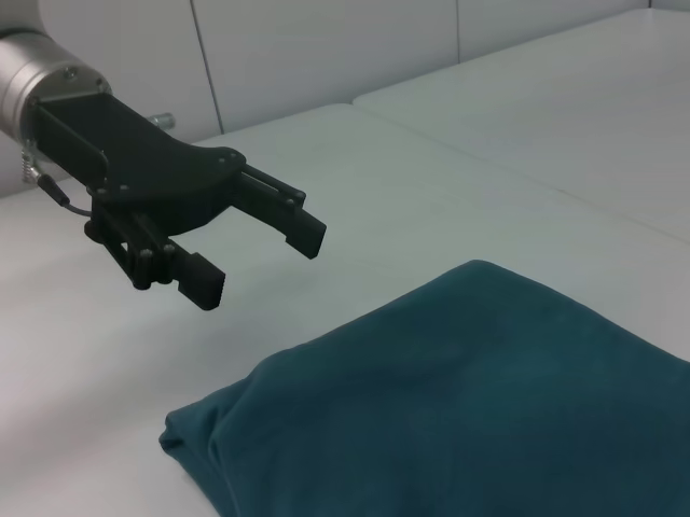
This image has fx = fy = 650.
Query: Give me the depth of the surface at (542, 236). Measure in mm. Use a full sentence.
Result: Looking through the camera, the surface at (542, 236) is about 532 mm away.
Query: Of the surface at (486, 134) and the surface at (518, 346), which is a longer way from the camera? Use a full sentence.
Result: Between the surface at (486, 134) and the surface at (518, 346), the one lying at greater depth is the surface at (486, 134).
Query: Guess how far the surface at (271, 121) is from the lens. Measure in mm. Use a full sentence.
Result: The depth of the surface at (271, 121) is 914 mm.
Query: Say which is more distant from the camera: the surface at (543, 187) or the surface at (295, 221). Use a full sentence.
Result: Of the surface at (543, 187) and the surface at (295, 221), the one sitting further away is the surface at (543, 187).
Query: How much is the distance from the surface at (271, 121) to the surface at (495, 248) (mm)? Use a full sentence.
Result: The actual distance between the surface at (271, 121) and the surface at (495, 248) is close to 486 mm.
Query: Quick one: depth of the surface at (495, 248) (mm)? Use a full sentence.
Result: The range from the camera to the surface at (495, 248) is 527 mm.
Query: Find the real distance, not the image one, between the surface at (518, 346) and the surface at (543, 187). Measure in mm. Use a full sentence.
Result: A string stretched from the surface at (518, 346) to the surface at (543, 187) would measure 243 mm.
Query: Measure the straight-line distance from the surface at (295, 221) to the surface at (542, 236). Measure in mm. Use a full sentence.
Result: The real-world distance between the surface at (295, 221) and the surface at (542, 236) is approximately 240 mm.
